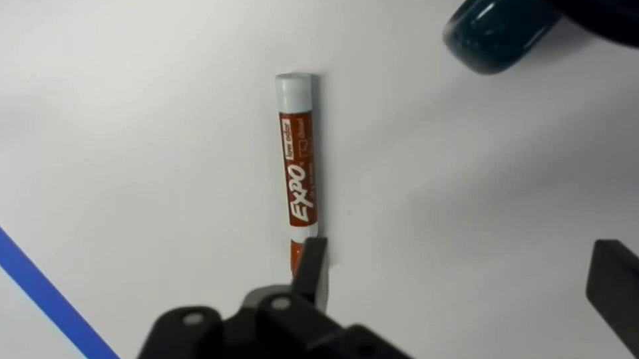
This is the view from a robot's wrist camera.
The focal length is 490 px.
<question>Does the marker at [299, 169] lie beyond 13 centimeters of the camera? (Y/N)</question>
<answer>Y.</answer>
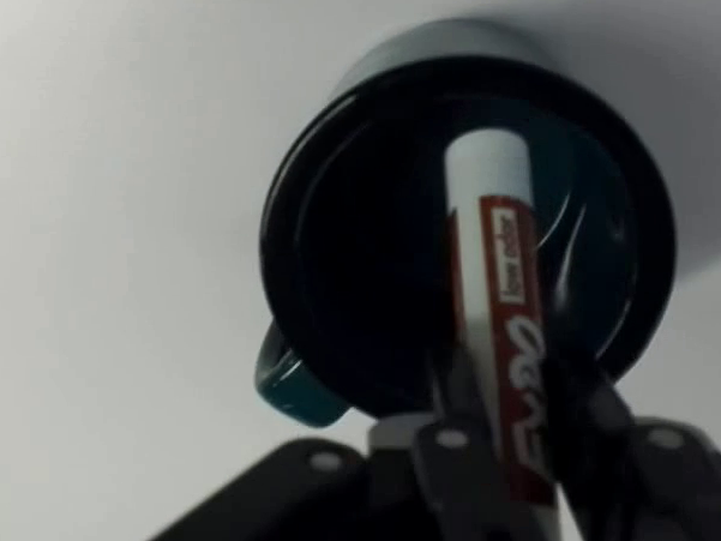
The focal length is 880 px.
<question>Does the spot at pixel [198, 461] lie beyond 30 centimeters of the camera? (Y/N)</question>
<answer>Y.</answer>
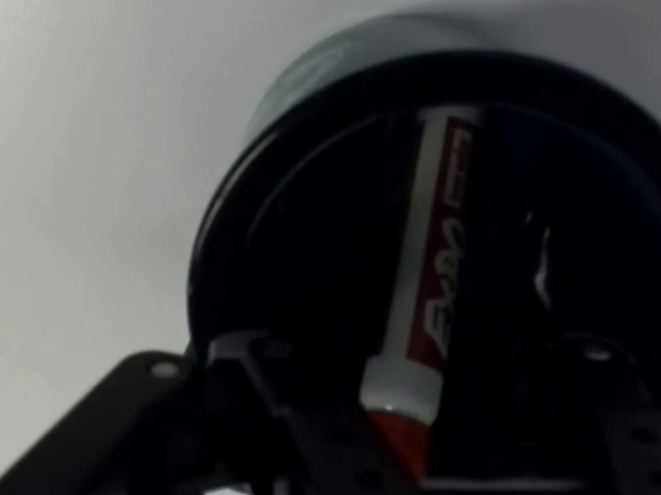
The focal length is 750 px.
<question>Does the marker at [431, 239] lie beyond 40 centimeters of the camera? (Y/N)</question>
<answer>N.</answer>
